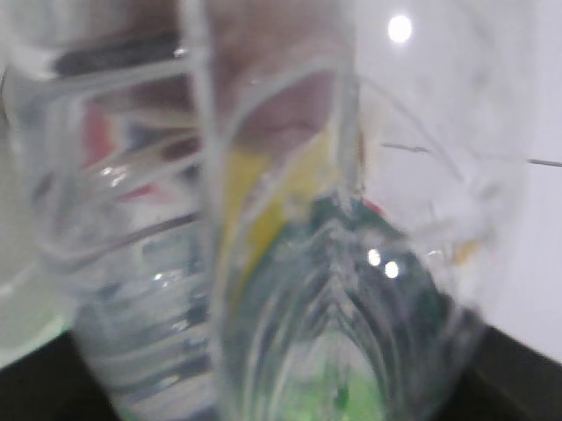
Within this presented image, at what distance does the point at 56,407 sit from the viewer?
0.196ft
